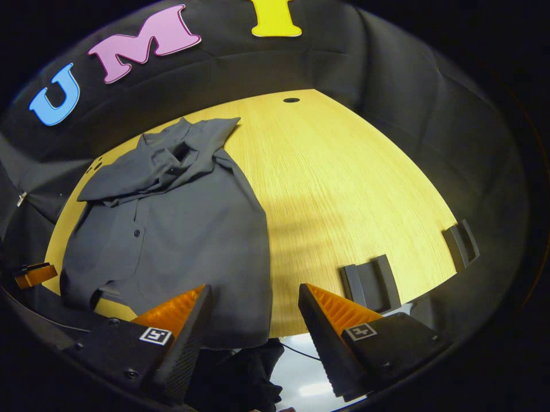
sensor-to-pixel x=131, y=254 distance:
23.0 centimeters.
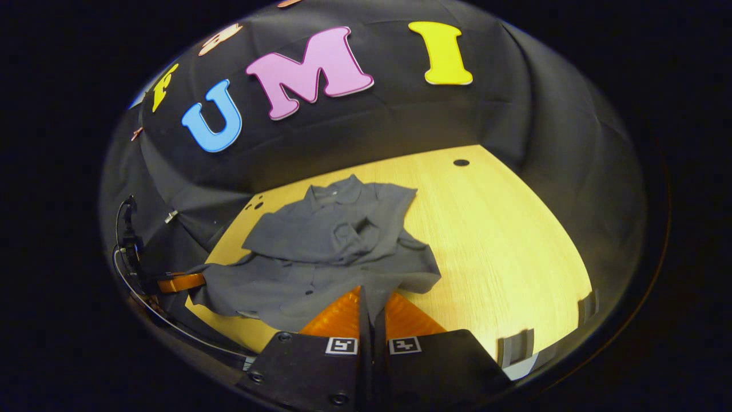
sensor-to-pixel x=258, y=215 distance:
67.5 centimeters.
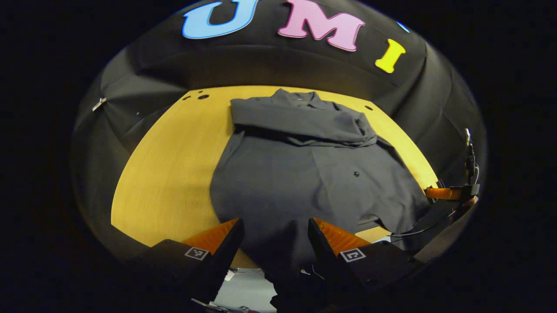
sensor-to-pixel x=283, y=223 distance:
18.5 centimeters.
